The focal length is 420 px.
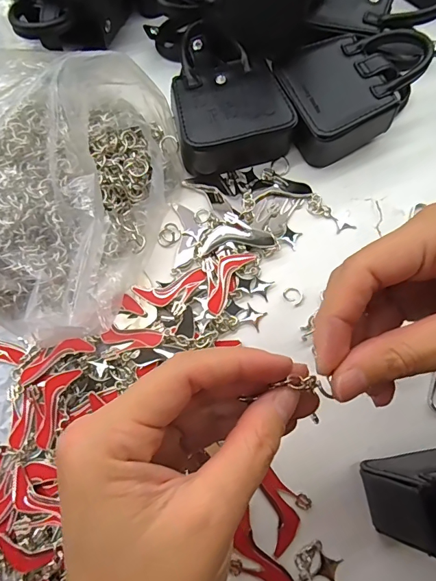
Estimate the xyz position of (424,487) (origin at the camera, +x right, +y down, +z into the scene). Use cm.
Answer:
(8.7, 8.4, 17.8)

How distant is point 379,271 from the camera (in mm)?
156

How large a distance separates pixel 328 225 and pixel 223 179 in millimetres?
79

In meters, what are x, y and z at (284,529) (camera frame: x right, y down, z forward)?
(0.036, 0.130, 0.228)

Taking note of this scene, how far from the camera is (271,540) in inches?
8.88

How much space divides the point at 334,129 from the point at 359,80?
0.04 m

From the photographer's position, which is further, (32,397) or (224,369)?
(32,397)

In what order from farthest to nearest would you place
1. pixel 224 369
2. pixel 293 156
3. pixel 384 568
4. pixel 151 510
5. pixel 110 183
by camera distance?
pixel 293 156 > pixel 110 183 > pixel 384 568 > pixel 224 369 > pixel 151 510

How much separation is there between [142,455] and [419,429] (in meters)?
0.18

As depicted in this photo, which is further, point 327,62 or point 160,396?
point 327,62

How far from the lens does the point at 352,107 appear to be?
269 mm

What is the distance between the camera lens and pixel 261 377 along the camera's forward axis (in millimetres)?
159

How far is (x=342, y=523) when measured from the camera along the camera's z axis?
229 millimetres

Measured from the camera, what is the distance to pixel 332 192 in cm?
29.2

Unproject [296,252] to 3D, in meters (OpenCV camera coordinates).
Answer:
(0.052, -0.025, 0.279)

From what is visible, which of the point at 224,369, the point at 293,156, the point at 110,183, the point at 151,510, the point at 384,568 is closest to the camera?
the point at 151,510

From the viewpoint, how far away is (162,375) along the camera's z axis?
145 mm

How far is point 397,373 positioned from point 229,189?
0.571 ft

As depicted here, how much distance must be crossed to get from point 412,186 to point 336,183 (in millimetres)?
54

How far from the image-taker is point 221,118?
268 millimetres

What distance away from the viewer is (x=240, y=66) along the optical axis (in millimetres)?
284

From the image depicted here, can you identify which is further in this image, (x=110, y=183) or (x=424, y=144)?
(x=424, y=144)

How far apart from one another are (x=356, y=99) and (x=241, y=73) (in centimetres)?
7.8
